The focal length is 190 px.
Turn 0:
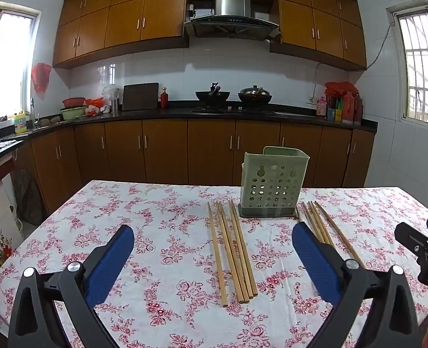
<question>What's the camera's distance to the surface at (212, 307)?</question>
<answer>0.20 m</answer>
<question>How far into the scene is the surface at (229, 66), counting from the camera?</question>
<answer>1.76 m</answer>
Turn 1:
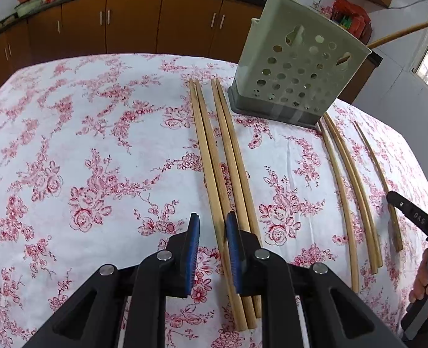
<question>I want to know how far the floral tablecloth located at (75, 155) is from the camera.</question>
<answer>0.13 m</answer>
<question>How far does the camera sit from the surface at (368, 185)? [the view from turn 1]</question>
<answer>0.20 m</answer>
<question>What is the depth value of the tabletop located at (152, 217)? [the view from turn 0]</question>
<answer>0.38 m</answer>
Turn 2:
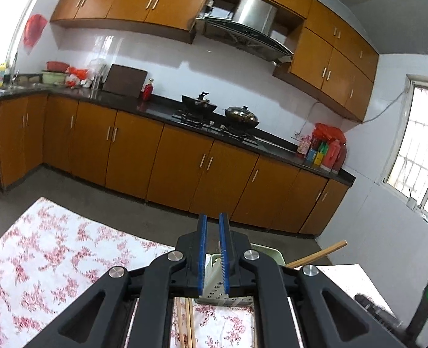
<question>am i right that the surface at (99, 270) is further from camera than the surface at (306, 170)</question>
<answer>No</answer>
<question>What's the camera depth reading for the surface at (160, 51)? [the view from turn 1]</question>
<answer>1.07 m</answer>
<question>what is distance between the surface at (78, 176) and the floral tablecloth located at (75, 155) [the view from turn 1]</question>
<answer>0.02 m</answer>
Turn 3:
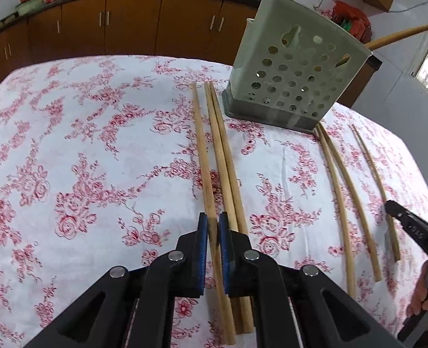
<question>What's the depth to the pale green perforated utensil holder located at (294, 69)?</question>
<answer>0.15 m</answer>
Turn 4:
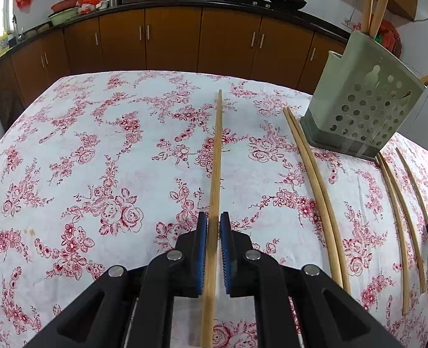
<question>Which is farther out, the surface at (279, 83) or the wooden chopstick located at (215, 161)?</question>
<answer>The surface at (279, 83)</answer>
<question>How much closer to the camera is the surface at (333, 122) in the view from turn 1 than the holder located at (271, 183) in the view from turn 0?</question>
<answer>0.10 m</answer>
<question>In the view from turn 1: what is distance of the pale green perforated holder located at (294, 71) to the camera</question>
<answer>0.16 m</answer>
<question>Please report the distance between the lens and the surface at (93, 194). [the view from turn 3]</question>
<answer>0.12 m</answer>
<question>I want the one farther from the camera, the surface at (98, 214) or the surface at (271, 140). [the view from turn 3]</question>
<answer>The surface at (271, 140)</answer>
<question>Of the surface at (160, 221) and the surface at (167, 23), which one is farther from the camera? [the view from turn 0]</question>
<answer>The surface at (167, 23)</answer>
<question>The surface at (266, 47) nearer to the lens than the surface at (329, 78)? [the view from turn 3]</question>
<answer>Yes</answer>
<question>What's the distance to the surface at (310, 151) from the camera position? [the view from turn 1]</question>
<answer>0.20 m</answer>
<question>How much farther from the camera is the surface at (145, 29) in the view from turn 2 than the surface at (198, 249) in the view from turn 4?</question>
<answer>1.21 m</answer>
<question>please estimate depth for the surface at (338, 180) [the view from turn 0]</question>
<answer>1.62 m</answer>
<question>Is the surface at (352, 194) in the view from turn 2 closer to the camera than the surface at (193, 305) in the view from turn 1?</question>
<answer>No</answer>
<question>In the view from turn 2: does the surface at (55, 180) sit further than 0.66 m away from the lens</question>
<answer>Yes</answer>
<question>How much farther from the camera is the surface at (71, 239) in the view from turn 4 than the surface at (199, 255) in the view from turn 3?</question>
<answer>0.02 m</answer>
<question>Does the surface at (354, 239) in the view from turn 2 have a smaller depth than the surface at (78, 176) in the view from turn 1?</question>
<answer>No</answer>
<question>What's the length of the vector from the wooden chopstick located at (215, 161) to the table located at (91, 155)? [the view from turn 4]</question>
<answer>0.12 m</answer>
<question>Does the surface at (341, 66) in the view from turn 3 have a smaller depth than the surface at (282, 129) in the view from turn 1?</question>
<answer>Yes</answer>
